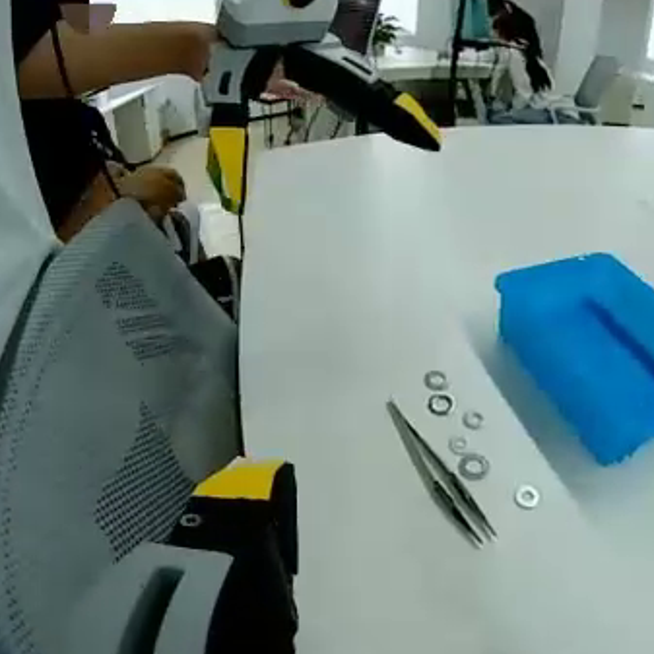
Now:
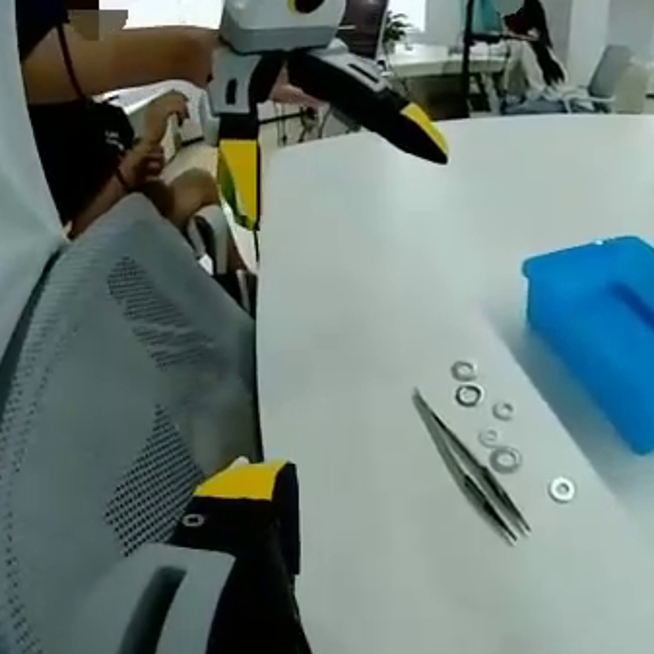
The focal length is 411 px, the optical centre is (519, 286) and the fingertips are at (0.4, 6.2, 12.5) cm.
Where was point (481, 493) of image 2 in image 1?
[449, 498]
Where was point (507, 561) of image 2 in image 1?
[475, 565]
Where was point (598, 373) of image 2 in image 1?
[566, 386]
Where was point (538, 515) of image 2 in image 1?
[503, 520]
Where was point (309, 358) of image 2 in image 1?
[290, 365]
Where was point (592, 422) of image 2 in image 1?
[558, 433]
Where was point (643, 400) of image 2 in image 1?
[608, 413]
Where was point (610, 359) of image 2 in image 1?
[576, 374]
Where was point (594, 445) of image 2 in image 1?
[560, 455]
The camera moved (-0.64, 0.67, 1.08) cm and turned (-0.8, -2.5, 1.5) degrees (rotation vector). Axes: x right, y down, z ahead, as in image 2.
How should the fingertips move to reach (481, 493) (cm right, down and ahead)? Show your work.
Same point in image 1: (449, 498)
Lens distortion: too large to triangulate
Depth: about 21.4 cm
Right of the camera: about -2.2 cm
Down from the camera: about 11.9 cm
From the fingertips = (right, down, depth) - fingertips = (-2.2, 11.9, 21.4) - (0.4, 6.2, 12.5) = (-2.6, 5.7, 8.9) cm
Is that point where the fingertips would close? no
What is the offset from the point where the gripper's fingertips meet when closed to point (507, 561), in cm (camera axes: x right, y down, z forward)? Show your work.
Same point in image 1: (475, 565)
Lens distortion: too large to triangulate
Depth: about 18.1 cm
Right of the camera: about -0.7 cm
Down from the camera: about 14.5 cm
From the fingertips = (right, down, depth) - fingertips = (-0.7, 14.5, 18.1) - (0.4, 6.2, 12.5) = (-1.1, 8.3, 5.6) cm
Is that point where the fingertips would close? no
